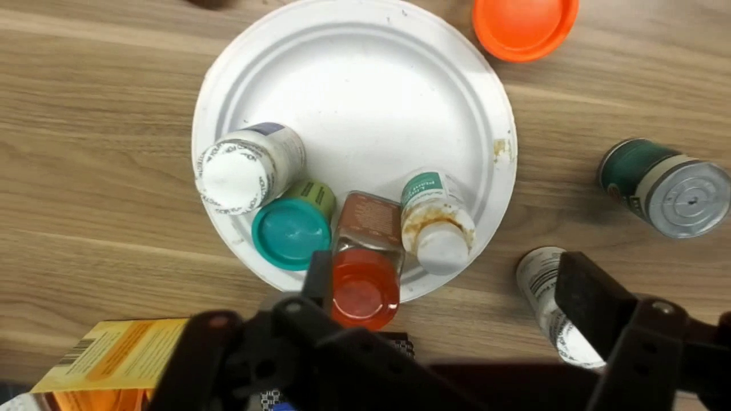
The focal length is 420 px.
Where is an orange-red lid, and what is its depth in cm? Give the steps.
Pixel: (521, 26)
Opposite edges: (474, 31), (569, 31)
Apparent size = 569 − 474 = 95 px
Actual size ≈ 4.8 cm
Depth = focal length × actual size / apparent size = 420 × 4.8 / 95 = 21.2 cm
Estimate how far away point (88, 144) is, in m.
0.31
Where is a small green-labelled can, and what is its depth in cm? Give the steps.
Pixel: (671, 187)
Opposite edges: (650, 223), (677, 151)
Apparent size = √((677 − 650)² + (223 − 151)²) = 77 px
Actual size ≈ 4.4 cm
Depth = focal length × actual size / apparent size = 420 × 4.4 / 77 = 24.0 cm
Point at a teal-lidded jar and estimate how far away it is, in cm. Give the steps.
Pixel: (290, 227)
Opposite edges: (263, 257), (333, 194)
Apparent size = √((333 − 263)² + (257 − 194)²) = 94 px
Actual size ≈ 6.4 cm
Depth = focal length × actual size / apparent size = 420 × 6.4 / 94 = 28.6 cm
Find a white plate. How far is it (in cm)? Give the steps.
Pixel: (354, 70)
Opposite edges: (221, 54), (516, 159)
Apparent size = √((516 − 221)² + (159 − 54)²) = 313 px
Actual size ≈ 19.8 cm
Depth = focal length × actual size / apparent size = 420 × 19.8 / 313 = 26.6 cm
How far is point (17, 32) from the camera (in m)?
0.28
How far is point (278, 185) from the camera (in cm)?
23.9
